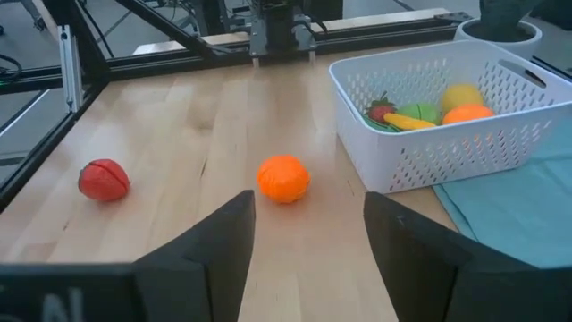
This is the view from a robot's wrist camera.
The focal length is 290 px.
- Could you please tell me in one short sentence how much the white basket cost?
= I'm sorry, but I can't tell the basket's price from a photo.
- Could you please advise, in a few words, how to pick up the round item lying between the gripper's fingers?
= Grip both sides gently.
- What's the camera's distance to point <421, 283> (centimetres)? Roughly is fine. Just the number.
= 7
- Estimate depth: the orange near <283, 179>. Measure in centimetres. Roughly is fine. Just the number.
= 28
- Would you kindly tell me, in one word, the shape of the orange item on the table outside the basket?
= Round
